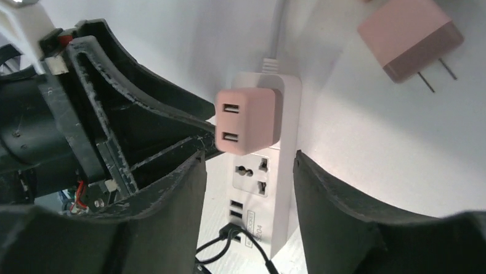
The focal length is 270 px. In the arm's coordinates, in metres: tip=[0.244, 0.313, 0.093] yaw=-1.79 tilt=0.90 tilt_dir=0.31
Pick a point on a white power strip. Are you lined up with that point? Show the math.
White power strip: pixel (260, 170)
Going straight down, the gripper lands at: (283, 142)
Offset right in the picture ≈ -0.024 m
Offset up in the picture ≈ -0.028 m
Picture right, in the arm's axes = (cos(yaw), sin(yaw)) = (cos(-1.79), sin(-1.79)) = (-0.217, -0.976)
Picture up, in the arm's axes = (-sin(yaw), cos(yaw)) = (0.976, -0.217)
Move = offset right × picture right + offset up × picture up = -0.024 × (-0.217, -0.976) + (-0.028) × (0.976, -0.217) = (-0.022, 0.029) m
Goal = tip + move = (0.244, 0.313) + (-0.022, 0.029) = (0.222, 0.342) m
Length of the move = √((-0.022)² + 0.029²) = 0.036 m
Lined up (within 0.02 m)? 0.036 ≥ 0.02, so no
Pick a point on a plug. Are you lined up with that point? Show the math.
Plug: pixel (249, 107)
Going straight down, the gripper lands at: (283, 142)
Offset right in the picture ≈ -0.008 m
Offset up in the picture ≈ 0.026 m
Picture right, in the arm's axes = (cos(yaw), sin(yaw)) = (cos(-1.79), sin(-1.79)) = (-0.217, -0.976)
Picture up, in the arm's axes = (-sin(yaw), cos(yaw)) = (0.976, -0.217)
Move = offset right × picture right + offset up × picture up = -0.008 × (-0.217, -0.976) + 0.026 × (0.976, -0.217) = (0.027, 0.002) m
Goal = tip + move = (0.244, 0.313) + (0.027, 0.002) = (0.271, 0.315) m
Length of the move = √(0.027² + 0.002²) = 0.027 m
Lined up (within 0.02 m)? 0.027 ≥ 0.02, so no
